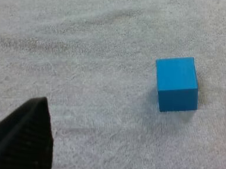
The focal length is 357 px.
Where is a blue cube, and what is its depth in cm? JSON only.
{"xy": [177, 82], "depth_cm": 33.7}
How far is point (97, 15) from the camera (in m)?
0.465
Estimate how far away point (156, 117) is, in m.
0.353
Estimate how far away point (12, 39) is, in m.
0.449
